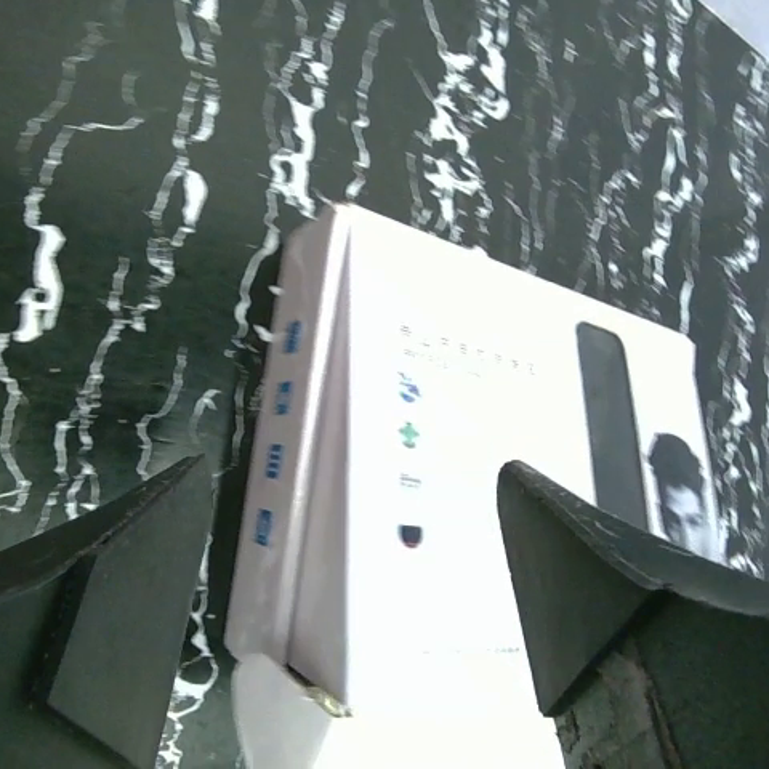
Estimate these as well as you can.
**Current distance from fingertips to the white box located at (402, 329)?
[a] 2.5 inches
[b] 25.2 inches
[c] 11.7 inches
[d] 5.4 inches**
d

